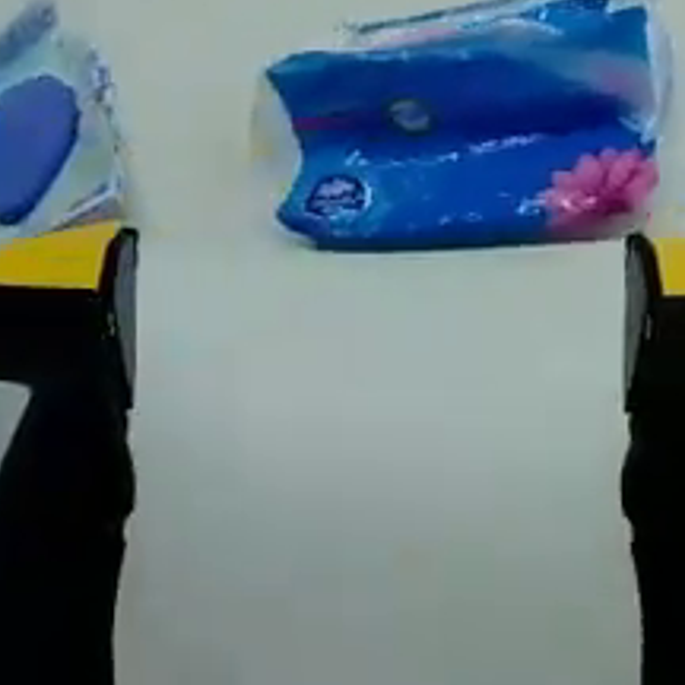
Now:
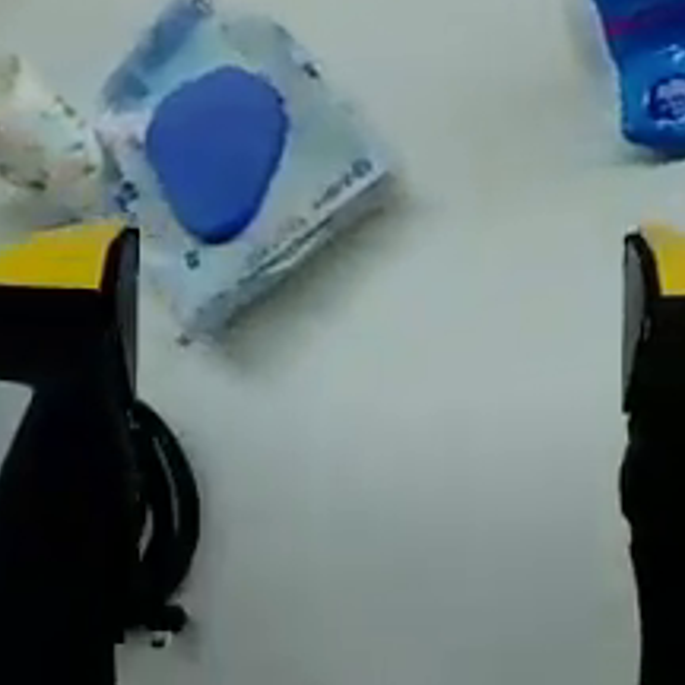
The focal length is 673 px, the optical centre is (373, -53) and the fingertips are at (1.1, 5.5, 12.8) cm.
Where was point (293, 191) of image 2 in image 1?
[61, 195]
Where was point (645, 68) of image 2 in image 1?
[325, 161]
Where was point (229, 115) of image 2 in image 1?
[37, 119]
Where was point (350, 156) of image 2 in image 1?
[101, 177]
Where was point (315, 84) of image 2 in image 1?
[102, 107]
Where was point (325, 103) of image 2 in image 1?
[104, 125]
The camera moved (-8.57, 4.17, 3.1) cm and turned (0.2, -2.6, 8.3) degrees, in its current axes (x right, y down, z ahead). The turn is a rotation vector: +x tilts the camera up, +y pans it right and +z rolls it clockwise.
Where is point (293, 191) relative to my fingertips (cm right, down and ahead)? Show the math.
In image 1: (61, 195)
Lens distortion: too large to triangulate
Estimated depth ~ 25.7 cm
Right of the camera ~ -3.2 cm
Down from the camera ~ 9.9 cm
Offset = (right, down, depth) - fingertips = (-3.2, 9.9, 25.7) - (1.1, 5.5, 12.8) = (-4.3, 4.4, 12.9) cm
Would closing now pinch that exact spot? no
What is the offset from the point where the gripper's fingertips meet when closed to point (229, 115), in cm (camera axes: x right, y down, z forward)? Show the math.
In image 1: (37, 119)
Lens distortion: too large to triangulate
Estimated depth ~ 30.9 cm
Right of the camera ~ -6.9 cm
Down from the camera ~ 8.1 cm
Offset = (right, down, depth) - fingertips = (-6.9, 8.1, 30.9) - (1.1, 5.5, 12.8) = (-8.0, 2.6, 18.1) cm
Would closing now pinch that exact spot? no
